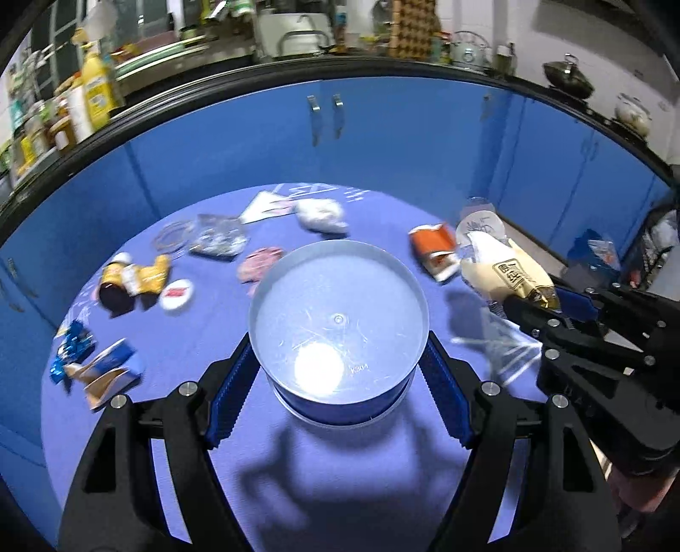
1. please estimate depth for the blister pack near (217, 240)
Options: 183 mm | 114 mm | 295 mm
295 mm
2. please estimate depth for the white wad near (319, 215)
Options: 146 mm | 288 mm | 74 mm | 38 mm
288 mm
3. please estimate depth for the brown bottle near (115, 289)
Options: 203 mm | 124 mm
203 mm
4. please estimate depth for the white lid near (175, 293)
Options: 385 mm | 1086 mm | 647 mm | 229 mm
229 mm
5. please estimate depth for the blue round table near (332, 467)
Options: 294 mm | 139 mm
139 mm
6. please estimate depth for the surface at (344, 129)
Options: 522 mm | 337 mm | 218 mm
522 mm
